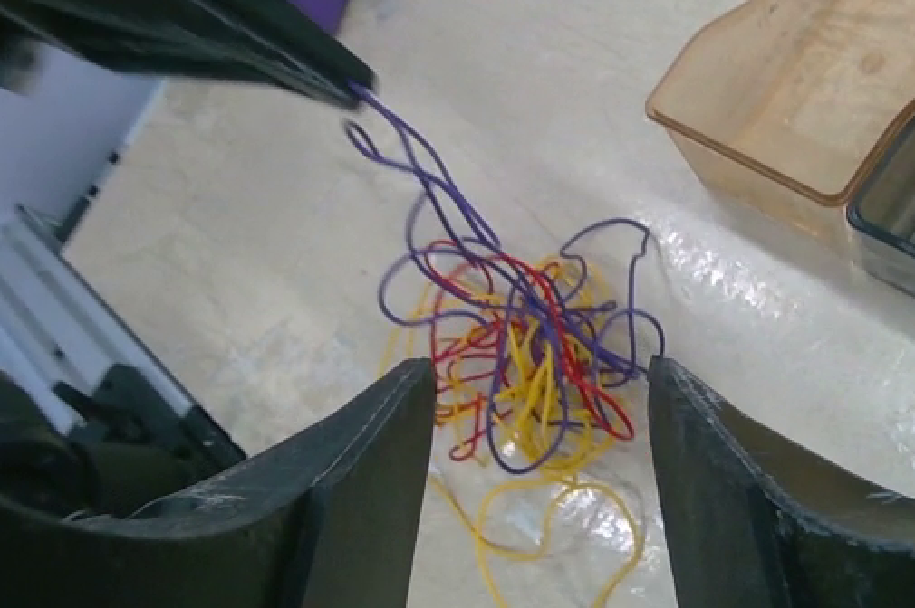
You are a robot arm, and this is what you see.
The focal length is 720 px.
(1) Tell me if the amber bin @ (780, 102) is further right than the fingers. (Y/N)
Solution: Y
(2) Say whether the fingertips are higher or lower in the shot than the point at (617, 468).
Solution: Higher.
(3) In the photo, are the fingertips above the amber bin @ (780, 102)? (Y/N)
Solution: N.
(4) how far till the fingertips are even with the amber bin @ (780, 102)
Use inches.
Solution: Approximately 6.9 in.
